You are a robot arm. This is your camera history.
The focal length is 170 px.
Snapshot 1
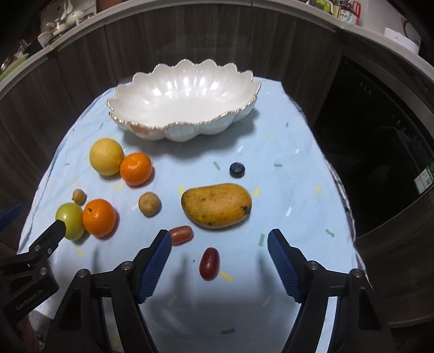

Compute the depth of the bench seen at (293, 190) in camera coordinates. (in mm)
~213 mm

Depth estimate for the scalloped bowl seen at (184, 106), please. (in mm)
~311 mm

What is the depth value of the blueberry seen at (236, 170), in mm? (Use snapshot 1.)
~217 mm

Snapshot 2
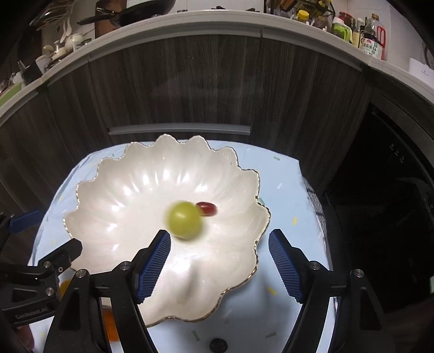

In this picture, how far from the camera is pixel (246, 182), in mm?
~225 mm

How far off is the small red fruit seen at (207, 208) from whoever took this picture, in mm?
~240 mm

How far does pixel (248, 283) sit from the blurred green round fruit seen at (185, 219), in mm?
~115 mm

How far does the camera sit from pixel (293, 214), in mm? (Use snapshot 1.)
~194 mm

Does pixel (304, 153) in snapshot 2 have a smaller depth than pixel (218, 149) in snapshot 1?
no

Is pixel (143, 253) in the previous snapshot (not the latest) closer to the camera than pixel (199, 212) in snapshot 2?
yes

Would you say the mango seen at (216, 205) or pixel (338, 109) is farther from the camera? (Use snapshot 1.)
pixel (338, 109)

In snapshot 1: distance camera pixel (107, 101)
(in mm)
~220 mm

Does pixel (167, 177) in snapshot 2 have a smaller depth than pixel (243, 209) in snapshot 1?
no

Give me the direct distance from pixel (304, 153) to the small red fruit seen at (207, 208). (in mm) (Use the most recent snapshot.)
~527 mm

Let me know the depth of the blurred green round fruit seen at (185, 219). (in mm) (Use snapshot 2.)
~197 mm

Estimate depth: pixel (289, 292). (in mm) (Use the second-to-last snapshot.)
~71 mm

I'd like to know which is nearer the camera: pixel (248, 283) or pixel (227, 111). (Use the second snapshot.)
pixel (248, 283)

